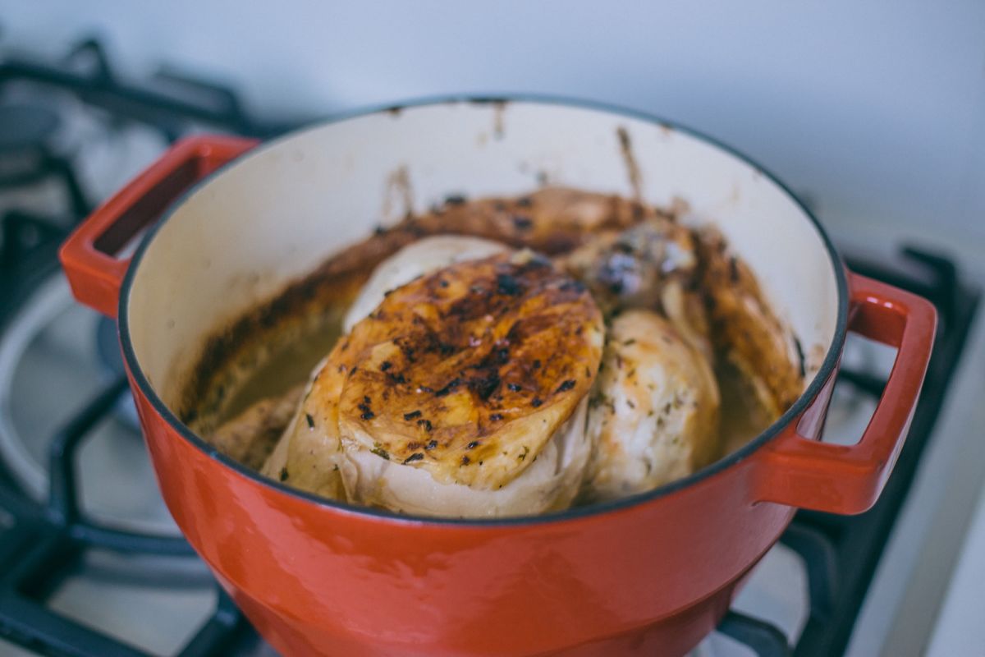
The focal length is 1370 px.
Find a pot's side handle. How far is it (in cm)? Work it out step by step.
Pixel: (885, 429)
Opposite edges: (806, 507), (920, 297)
Size in pixels = √((920 − 806)² + (507 − 297)²) = 239 px
True size ≈ 7.7 cm
Depth = focal length × true size / size in pixels = 1370 × 7.7 / 239 = 44.1 cm
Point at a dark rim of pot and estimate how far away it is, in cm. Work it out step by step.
Pixel: (497, 522)
Opposite edges: (122, 340), (846, 330)
Size in pixels = √((846 − 122)² + (340 − 330)²) = 724 px
True size ≈ 23.3 cm
Depth = focal length × true size / size in pixels = 1370 × 23.3 / 724 = 44.1 cm
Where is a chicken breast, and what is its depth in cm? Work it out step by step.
Pixel: (457, 396)
Opposite edges: (282, 479), (599, 322)
Size in pixels = √((599 − 282)² + (479 − 322)²) = 354 px
True size ≈ 13.1 cm
Depth = focal length × true size / size in pixels = 1370 × 13.1 / 354 = 50.7 cm
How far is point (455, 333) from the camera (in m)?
0.54
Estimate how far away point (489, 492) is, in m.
0.48
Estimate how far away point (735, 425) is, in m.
0.61
